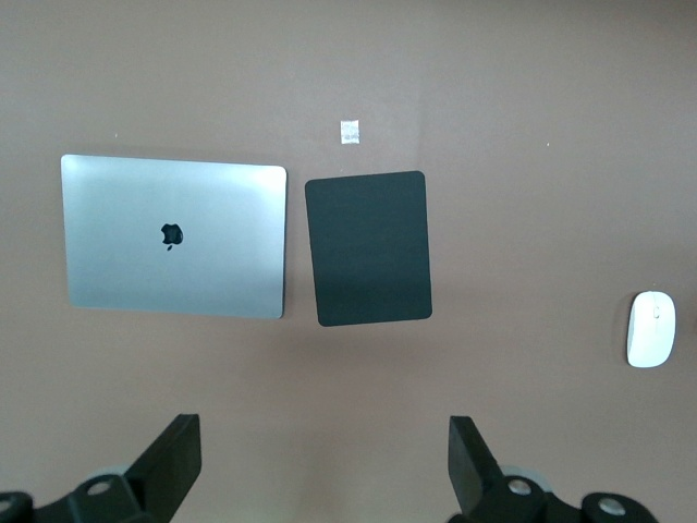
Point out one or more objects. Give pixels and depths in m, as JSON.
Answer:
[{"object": "laptop", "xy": [174, 236], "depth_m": 0.575}]

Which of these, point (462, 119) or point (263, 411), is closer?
point (462, 119)

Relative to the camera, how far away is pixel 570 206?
1.897 ft

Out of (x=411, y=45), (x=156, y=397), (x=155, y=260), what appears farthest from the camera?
(x=156, y=397)

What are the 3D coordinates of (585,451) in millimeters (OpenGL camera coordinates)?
(357, -284, -640)

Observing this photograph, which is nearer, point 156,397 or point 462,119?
point 462,119

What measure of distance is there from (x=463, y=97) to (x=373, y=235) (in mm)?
218

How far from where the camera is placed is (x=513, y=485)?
0.340ft

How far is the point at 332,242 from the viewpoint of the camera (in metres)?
0.587

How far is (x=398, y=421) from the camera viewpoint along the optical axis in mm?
633

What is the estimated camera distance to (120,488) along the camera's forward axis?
10.6 centimetres

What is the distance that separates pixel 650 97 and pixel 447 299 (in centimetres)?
37.7

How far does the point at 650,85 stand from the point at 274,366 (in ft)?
2.098

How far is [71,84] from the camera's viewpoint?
55.4 centimetres

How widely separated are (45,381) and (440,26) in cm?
75.4

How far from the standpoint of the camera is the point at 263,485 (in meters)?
0.653

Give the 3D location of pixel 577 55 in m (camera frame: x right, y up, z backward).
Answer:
(0.294, 0.275, -0.544)

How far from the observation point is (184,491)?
13.6 cm
